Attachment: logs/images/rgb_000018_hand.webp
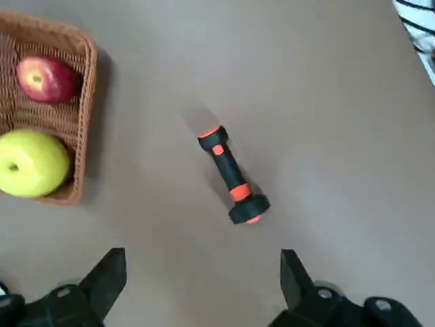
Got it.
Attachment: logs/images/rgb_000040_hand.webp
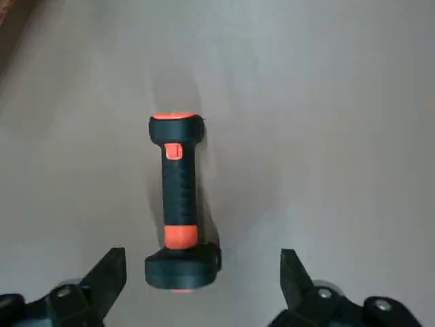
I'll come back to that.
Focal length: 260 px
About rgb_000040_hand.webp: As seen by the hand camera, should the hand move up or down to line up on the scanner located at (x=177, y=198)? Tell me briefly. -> Up.
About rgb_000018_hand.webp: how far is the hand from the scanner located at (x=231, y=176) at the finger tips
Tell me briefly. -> 11.0 inches from the fingertips.
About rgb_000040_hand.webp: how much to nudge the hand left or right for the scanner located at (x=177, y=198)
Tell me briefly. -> Estimate: 1.2 inches left.
